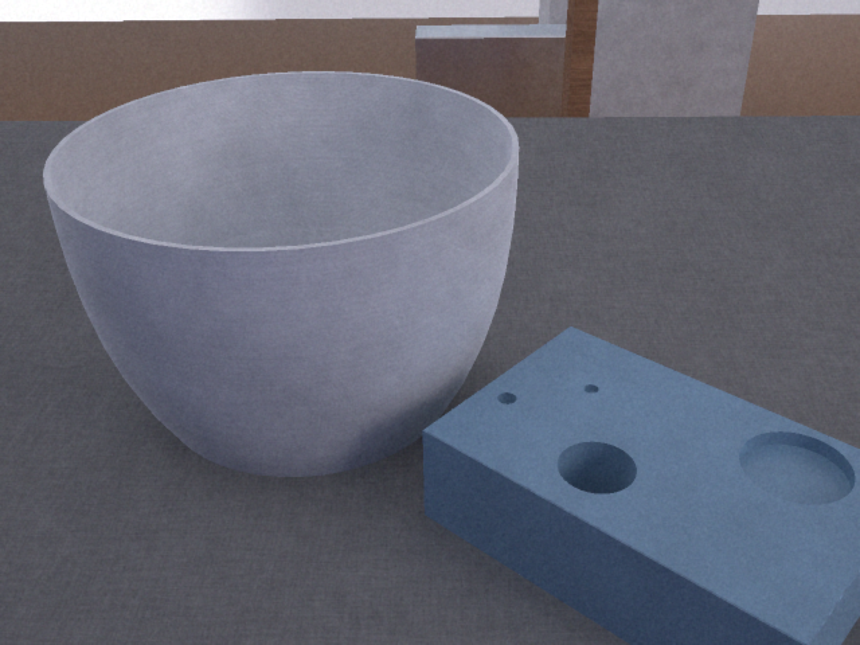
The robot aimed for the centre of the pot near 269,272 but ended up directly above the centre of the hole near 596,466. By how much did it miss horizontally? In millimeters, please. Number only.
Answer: 196
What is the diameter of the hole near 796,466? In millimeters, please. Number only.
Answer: 47
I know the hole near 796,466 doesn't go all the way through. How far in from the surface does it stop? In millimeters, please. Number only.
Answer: 7
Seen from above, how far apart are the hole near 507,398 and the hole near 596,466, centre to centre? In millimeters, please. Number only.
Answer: 60
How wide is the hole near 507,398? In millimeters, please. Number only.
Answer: 9
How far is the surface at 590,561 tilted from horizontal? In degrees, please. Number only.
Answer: 90
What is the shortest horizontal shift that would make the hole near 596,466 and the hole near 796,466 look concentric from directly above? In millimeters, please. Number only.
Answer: 84
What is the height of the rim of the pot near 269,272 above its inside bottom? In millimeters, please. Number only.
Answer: 142
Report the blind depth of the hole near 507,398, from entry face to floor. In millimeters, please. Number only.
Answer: 5
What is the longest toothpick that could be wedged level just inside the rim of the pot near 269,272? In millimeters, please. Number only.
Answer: 223
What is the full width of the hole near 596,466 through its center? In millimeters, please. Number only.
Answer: 34
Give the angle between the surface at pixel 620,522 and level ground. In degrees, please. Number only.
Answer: 0
